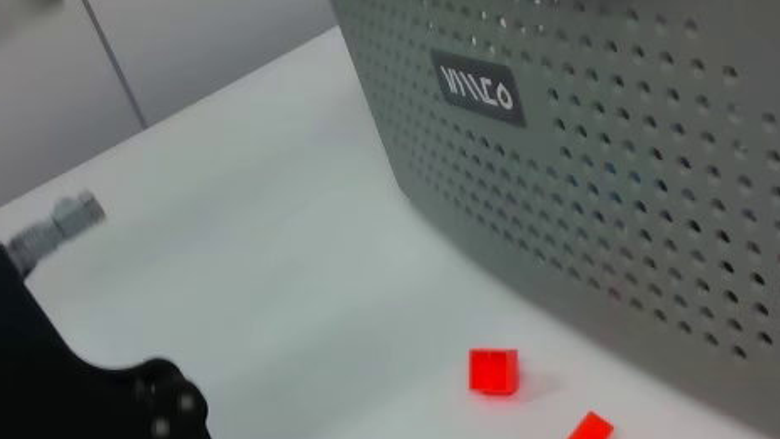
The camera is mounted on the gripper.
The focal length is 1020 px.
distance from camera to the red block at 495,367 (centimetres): 38.3
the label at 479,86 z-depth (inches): 13.9
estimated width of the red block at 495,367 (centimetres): 1.8
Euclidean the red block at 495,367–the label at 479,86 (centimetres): 10.3
